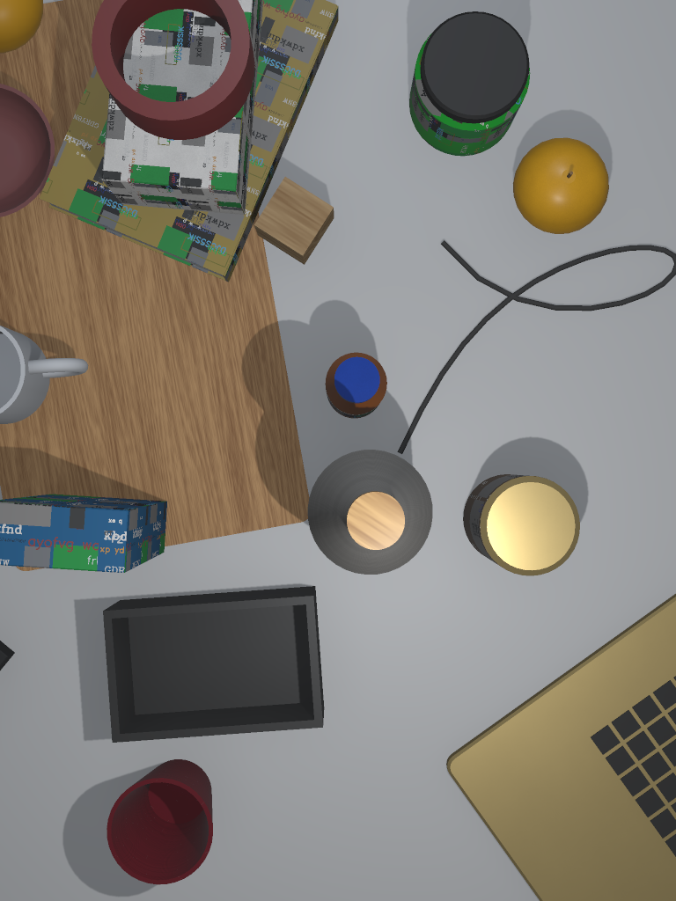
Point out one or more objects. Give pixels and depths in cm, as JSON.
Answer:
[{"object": "bin", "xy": [214, 664], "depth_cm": 94.9}, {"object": "bottle", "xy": [370, 512], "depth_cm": 65.2}]

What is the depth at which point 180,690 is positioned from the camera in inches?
37.34

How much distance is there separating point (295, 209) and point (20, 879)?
539mm

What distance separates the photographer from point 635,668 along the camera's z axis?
94.0 cm

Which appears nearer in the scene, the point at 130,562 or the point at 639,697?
the point at 130,562

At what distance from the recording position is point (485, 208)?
955 millimetres

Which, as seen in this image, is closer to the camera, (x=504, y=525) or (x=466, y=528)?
(x=504, y=525)

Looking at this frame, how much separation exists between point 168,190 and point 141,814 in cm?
44.7

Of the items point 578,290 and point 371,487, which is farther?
point 578,290

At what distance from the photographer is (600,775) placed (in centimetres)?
93.9

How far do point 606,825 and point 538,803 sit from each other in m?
0.053

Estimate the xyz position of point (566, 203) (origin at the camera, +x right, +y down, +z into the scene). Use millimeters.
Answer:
(162, -175, 895)

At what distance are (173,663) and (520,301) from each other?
1.236 ft

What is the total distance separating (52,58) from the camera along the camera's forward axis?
3.133 ft

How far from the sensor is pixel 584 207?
0.899m

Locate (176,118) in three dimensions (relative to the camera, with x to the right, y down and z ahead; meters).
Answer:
(-0.101, -0.208, 0.793)

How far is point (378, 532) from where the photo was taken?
652 millimetres

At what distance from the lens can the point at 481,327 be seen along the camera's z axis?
0.952 m
